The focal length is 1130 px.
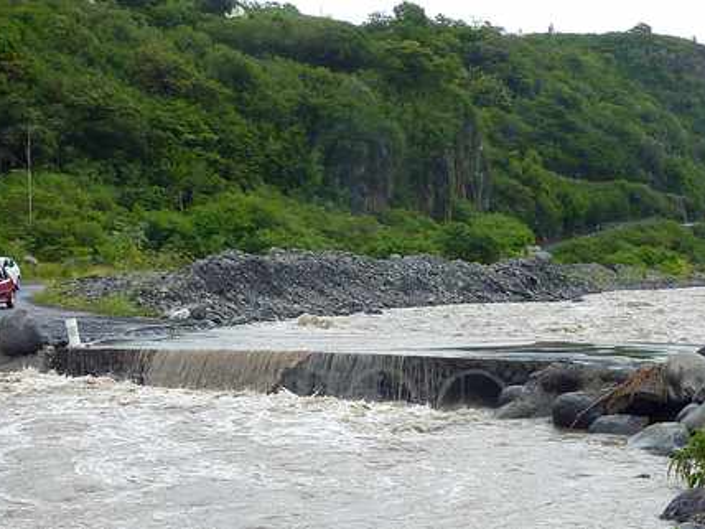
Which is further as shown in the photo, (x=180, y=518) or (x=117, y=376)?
(x=117, y=376)

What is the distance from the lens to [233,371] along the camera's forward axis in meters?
20.4

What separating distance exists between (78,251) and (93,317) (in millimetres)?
23689

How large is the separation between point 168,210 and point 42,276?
81.6 ft

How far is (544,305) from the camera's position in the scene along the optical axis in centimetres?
4899

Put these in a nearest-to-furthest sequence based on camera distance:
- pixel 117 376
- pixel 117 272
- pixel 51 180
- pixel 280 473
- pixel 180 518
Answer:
pixel 180 518
pixel 280 473
pixel 117 376
pixel 117 272
pixel 51 180

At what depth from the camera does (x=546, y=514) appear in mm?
10719

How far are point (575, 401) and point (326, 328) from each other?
16.1 meters

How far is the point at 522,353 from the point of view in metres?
20.9

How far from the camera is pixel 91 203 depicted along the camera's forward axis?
67210 millimetres

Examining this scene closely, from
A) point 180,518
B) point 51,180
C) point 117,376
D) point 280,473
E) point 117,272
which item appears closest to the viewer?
point 180,518

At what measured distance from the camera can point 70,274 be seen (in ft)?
152

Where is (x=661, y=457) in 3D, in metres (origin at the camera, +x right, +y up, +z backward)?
(3.66, -2.28, -13.36)

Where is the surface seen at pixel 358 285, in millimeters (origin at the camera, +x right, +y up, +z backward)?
(236, -857, -45282)

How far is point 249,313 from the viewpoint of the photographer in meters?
35.2

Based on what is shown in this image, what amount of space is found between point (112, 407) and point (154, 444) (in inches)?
145

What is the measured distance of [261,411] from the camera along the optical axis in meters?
17.8

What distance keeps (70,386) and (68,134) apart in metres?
60.7

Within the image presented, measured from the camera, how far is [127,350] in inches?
877

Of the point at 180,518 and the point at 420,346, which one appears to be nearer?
the point at 180,518

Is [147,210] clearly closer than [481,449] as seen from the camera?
No

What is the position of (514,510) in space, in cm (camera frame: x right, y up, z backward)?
(157, -237, -1094)

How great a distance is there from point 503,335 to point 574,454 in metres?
15.0
